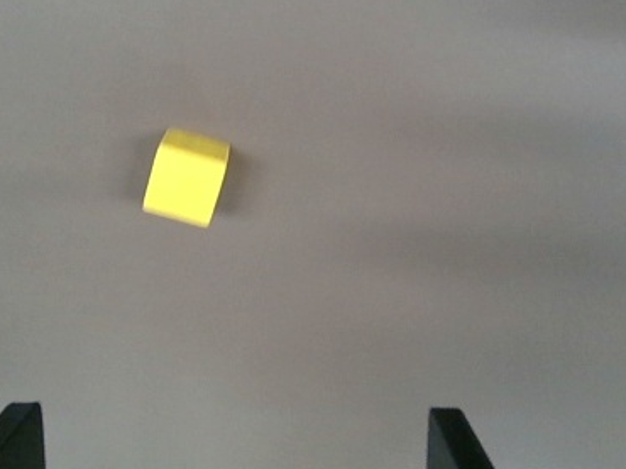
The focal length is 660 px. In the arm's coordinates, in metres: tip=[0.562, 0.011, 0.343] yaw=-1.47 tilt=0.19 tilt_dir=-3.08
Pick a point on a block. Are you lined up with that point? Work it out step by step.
Block: at (186, 178)
Spot straight below the gripper: (268, 125)
Error right in the image ≈ -0.057 m
Error up in the image ≈ -0.027 m
Image right, in the arm's axes = (cos(yaw), sin(yaw)) = (cos(-1.47), sin(-1.47)) = (0.101, -0.995)
Image up, in the arm's axes = (-sin(yaw), cos(yaw)) = (0.995, 0.101)
Move = error right × image right + error up × image up = -0.057 × (0.101, -0.995) + (-0.027) × (0.995, 0.101) = (-0.033, 0.054) m
New position = tip + move = (0.562, 0.011) + (-0.033, 0.054) = (0.529, 0.065) m
Distance to move = √((-0.033)² + 0.054²) = 0.063 m
Lined up (within 0.02 m)? 0.063 ≥ 0.02, so no
